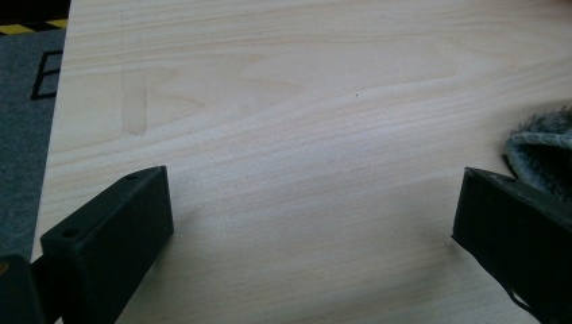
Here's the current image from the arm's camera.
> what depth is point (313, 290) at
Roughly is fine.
4in.
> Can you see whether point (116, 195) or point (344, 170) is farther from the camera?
Point (344, 170).
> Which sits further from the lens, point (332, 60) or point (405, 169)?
Point (332, 60).
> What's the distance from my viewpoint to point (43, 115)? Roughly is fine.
33in.
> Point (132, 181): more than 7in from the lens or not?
No.
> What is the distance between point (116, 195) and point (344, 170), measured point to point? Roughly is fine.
3in.
